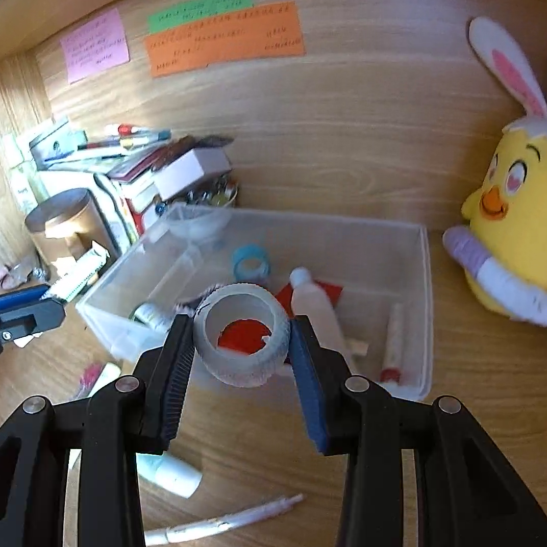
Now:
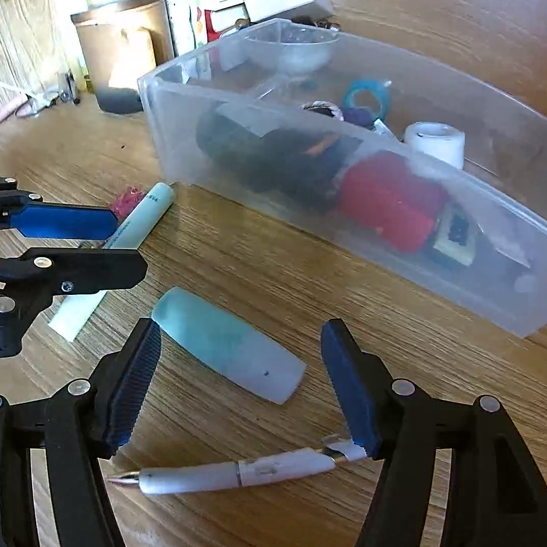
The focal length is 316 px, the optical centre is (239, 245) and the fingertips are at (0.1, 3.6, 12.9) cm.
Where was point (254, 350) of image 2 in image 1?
[166, 467]
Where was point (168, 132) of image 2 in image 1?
[108, 332]
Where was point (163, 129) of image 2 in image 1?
[103, 332]
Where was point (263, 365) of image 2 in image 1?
[173, 475]
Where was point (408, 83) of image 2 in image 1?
[286, 235]
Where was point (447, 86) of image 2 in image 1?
[315, 232]
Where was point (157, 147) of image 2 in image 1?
[103, 341]
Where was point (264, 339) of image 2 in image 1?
[174, 461]
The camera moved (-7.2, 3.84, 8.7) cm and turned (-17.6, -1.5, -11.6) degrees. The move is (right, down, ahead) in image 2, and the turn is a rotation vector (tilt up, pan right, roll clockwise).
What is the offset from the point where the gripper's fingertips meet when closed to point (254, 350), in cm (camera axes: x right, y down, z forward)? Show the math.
In image 1: (166, 467)
Lens distortion: too large to triangulate
Depth by eye ≈ 12.1 cm
Right of the camera = (x - centre x) × depth / focal length = (254 - 239) × 12.1 / 316 = 0.6 cm
Down from the camera = (y - centre y) × depth / focal length = (350 - 245) × 12.1 / 316 = 4.0 cm
Offset = (right, down, depth) - fingertips = (0.6, 4.0, 12.1) - (0.1, 3.6, 12.9) = (0.5, 0.4, -0.8) cm
Is that point where the fingertips would close? yes
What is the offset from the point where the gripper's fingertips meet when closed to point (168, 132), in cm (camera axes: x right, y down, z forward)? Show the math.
In image 1: (108, 332)
Lens distortion: too large to triangulate
Depth by eye ≈ 16.8 cm
Right of the camera ≈ -4.1 cm
Down from the camera ≈ -6.4 cm
Offset = (right, down, depth) - fingertips = (-4.1, -6.4, 16.8) - (0.1, 3.6, 12.9) = (-4.2, -10.0, 3.9) cm
Is that point where the fingertips would close? no
